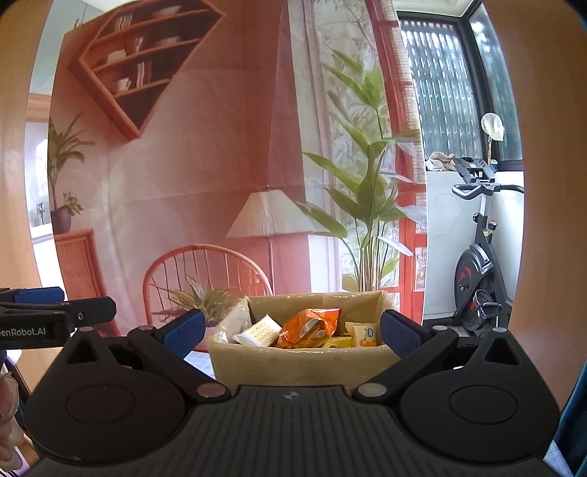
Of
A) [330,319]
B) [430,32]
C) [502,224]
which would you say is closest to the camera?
[330,319]

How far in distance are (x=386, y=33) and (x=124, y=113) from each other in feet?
2.835

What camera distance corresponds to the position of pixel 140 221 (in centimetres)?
70.9

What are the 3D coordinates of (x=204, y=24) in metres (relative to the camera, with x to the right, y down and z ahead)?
(-0.258, -0.661, 0.607)

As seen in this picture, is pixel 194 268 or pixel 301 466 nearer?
pixel 301 466

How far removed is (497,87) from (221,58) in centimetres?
187.8

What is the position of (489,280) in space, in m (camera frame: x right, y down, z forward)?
(1.025, 0.193, 1.140)

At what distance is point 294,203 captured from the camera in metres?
0.745

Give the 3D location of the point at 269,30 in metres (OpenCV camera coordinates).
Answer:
(-0.063, -0.630, 0.634)

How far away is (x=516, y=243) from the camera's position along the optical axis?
1201 mm

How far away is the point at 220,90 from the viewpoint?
2.170 feet

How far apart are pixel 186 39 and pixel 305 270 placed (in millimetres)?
792

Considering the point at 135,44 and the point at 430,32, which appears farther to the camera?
the point at 430,32

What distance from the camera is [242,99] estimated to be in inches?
26.57

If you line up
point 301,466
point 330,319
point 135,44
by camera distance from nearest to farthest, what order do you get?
point 301,466
point 330,319
point 135,44

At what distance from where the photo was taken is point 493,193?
1.150 meters

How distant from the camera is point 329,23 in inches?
25.56

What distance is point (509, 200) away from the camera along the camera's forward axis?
1181mm

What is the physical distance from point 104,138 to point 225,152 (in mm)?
397

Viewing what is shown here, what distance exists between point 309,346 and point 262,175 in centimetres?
46.3

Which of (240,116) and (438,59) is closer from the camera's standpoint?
(240,116)

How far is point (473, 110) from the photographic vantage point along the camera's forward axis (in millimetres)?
1554

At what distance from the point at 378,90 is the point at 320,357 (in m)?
0.744
